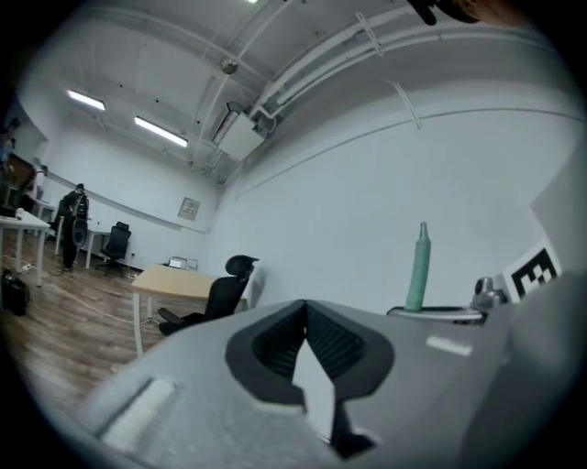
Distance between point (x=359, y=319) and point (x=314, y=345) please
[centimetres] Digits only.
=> 4.9
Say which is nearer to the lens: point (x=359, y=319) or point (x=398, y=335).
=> point (x=398, y=335)
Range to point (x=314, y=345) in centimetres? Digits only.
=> 8.8
